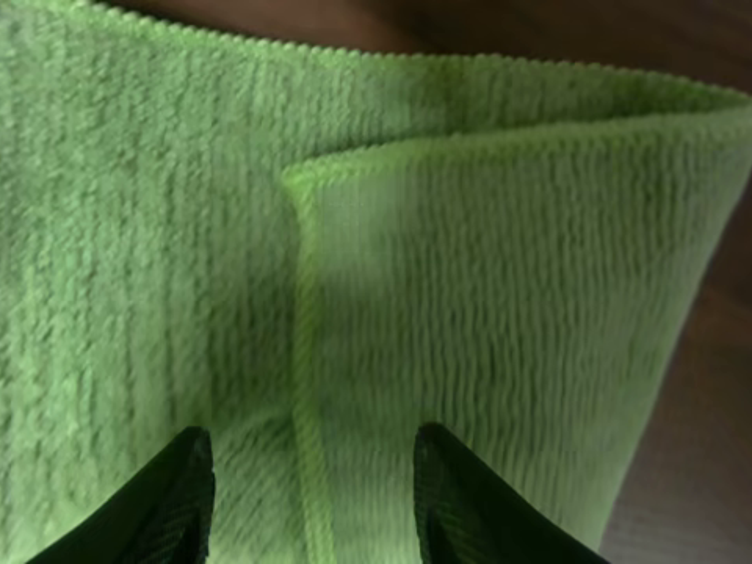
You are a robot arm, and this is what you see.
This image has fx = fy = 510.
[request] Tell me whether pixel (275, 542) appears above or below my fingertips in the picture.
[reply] below
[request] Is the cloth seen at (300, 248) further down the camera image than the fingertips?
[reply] no
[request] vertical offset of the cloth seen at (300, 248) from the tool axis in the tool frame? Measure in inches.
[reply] up by 1.3
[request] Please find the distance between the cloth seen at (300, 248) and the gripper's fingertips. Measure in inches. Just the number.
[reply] 1.7
